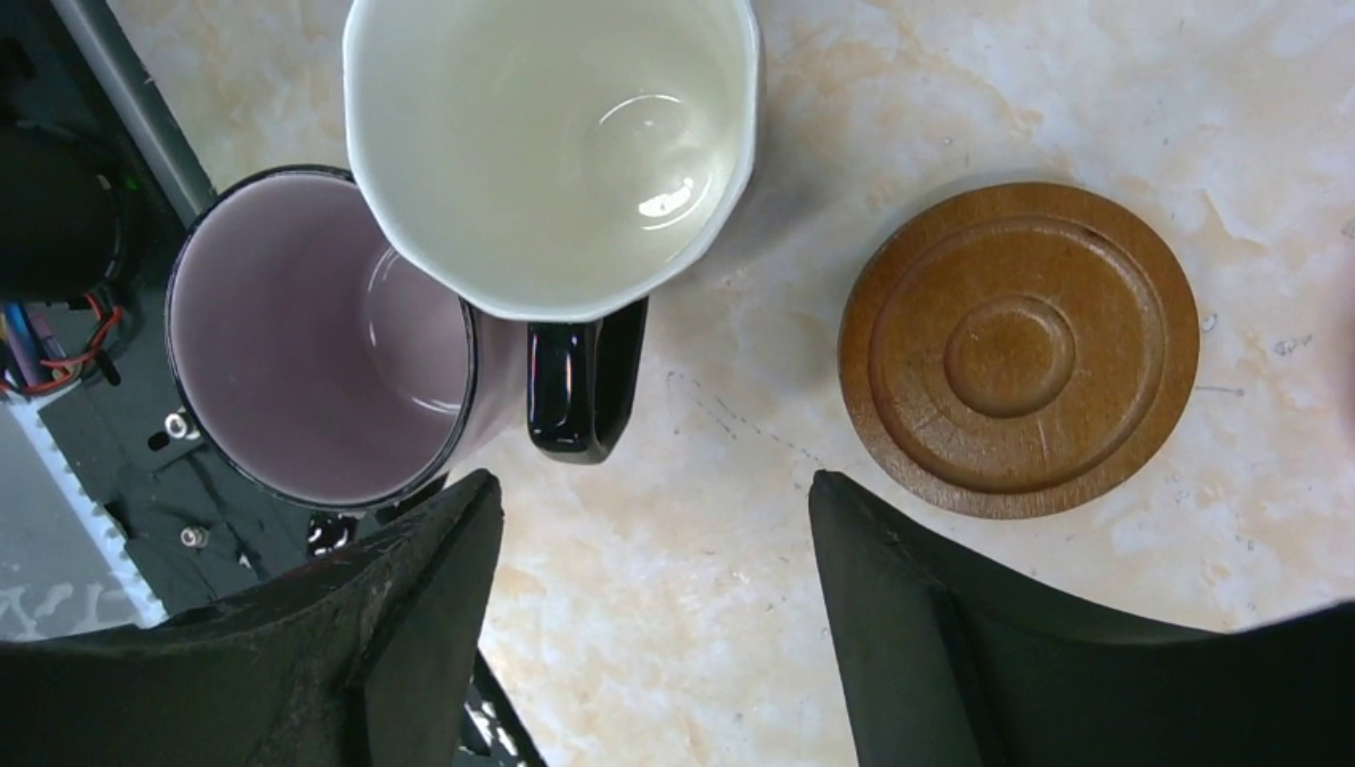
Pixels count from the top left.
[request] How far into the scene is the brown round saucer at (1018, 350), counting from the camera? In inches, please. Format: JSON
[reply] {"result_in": 8.9}
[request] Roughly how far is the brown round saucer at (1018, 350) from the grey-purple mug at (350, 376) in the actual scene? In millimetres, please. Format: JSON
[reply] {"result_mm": 226}
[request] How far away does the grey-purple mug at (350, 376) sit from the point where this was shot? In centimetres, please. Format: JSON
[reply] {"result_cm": 24.0}
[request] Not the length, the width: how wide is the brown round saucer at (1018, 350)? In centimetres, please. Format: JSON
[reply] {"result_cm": 10.9}
